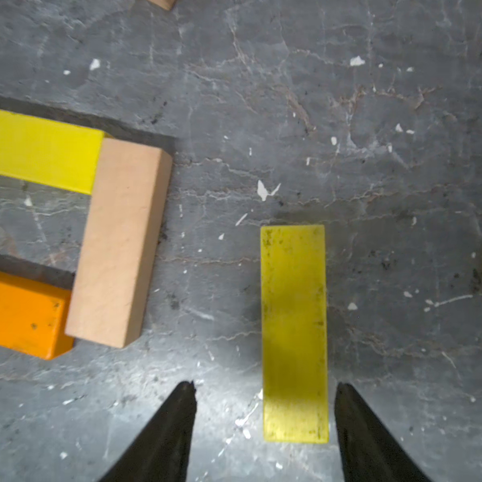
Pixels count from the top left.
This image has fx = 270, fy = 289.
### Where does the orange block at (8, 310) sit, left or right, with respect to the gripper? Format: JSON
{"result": "left"}

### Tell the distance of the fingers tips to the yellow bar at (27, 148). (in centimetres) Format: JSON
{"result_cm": 15.5}

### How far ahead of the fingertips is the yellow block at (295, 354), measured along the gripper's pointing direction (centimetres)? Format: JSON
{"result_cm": 2.4}

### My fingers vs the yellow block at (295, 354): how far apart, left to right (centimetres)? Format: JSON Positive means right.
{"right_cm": 1.1}

